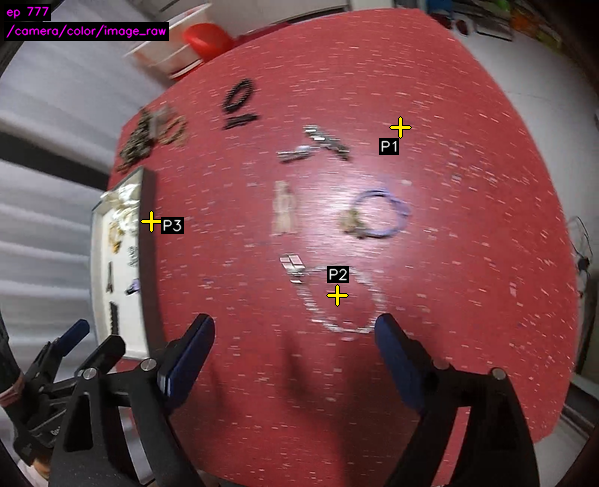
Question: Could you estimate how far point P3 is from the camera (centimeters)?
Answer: 28.8

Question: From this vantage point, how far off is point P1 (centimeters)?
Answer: 19.6

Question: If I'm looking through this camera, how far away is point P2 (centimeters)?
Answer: 20.1

